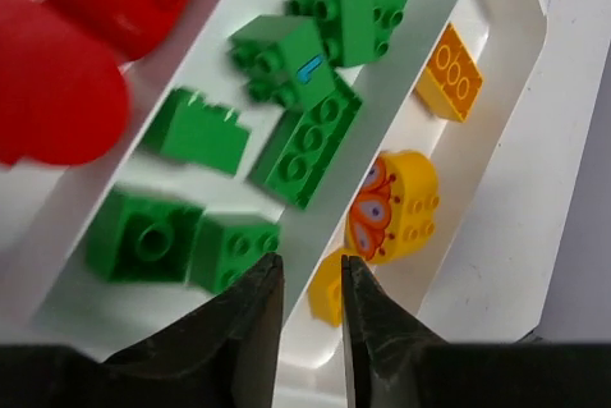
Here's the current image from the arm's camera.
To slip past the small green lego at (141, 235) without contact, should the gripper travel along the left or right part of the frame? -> Right
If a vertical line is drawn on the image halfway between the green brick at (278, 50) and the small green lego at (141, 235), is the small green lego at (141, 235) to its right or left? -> Left
